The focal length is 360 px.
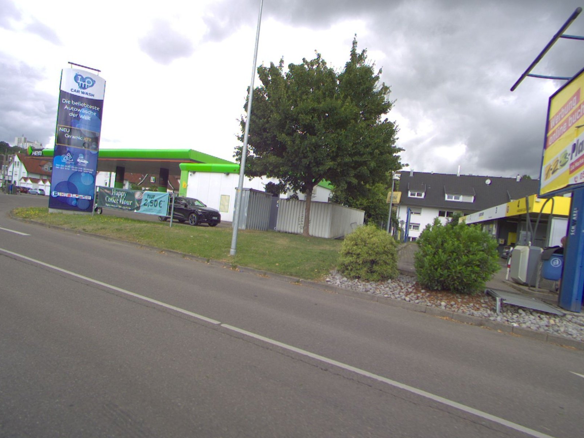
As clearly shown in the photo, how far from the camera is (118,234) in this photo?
13284 millimetres

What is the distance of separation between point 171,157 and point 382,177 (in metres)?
20.5

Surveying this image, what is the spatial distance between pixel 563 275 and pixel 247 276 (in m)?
7.15

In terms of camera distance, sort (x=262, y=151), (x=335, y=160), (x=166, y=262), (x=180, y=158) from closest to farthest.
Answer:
1. (x=166, y=262)
2. (x=335, y=160)
3. (x=262, y=151)
4. (x=180, y=158)

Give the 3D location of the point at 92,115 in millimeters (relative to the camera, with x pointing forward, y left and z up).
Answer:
(19266, 10788, 5400)

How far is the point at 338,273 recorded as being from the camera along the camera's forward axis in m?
9.74

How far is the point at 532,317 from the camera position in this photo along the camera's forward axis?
7129mm

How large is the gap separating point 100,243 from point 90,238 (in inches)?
60.8

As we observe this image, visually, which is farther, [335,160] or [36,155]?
[36,155]

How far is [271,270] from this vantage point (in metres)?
9.64

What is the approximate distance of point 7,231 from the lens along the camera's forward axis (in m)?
12.4

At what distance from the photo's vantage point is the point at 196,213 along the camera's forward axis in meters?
21.5

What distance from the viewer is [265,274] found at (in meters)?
9.48

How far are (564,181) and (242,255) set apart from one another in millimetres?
8517

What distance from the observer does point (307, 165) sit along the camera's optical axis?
1404cm

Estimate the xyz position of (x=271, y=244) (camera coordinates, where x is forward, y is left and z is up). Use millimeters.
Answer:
(13127, 776, -887)

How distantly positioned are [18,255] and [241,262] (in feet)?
17.7

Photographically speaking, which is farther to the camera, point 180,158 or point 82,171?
point 180,158

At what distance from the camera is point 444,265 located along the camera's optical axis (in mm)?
7884

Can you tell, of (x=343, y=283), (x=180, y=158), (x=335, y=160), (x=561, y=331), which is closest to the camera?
(x=561, y=331)

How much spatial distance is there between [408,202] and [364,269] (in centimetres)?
5624

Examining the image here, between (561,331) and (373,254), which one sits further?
(373,254)

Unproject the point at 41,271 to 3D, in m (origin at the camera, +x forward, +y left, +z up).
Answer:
(7.12, 5.08, -1.01)
